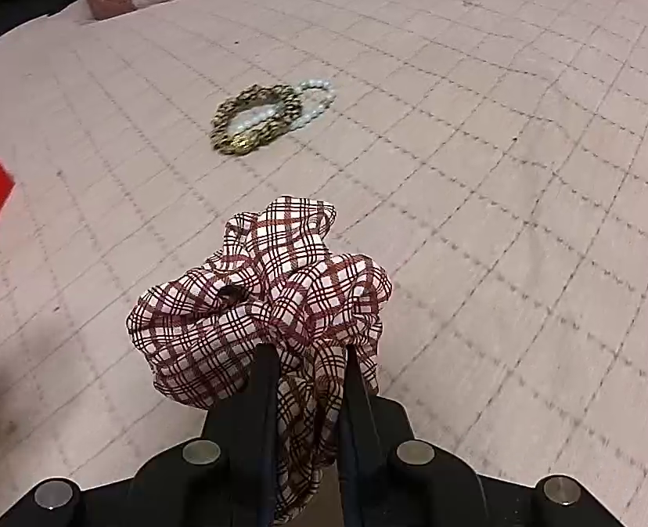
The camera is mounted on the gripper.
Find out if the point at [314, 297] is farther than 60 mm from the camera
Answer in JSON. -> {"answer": true}
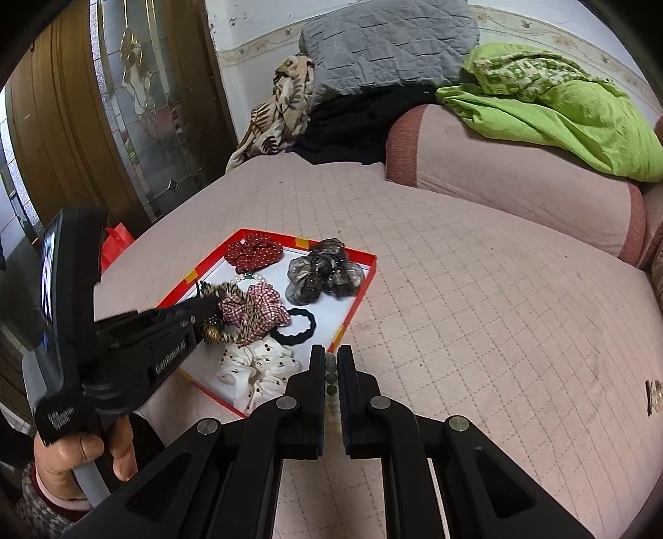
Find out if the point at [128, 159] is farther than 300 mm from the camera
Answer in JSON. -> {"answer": true}
